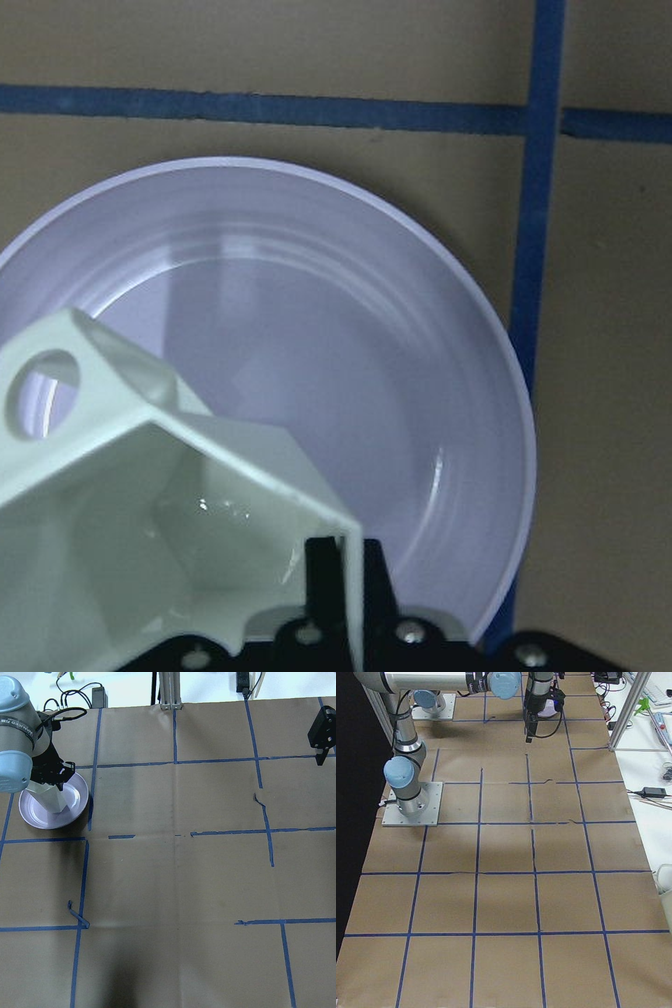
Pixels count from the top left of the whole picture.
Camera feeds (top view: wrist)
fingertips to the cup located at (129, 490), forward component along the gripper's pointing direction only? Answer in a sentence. That'd be 3.9 centimetres.
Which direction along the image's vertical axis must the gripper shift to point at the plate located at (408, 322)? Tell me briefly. Up, as the camera sees it.
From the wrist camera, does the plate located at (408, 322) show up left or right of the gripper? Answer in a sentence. It's right for the plate located at (408, 322).
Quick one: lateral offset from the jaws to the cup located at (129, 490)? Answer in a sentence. It's 6.5 centimetres to the left.
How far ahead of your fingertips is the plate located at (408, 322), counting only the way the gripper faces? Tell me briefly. Still 6.3 centimetres.
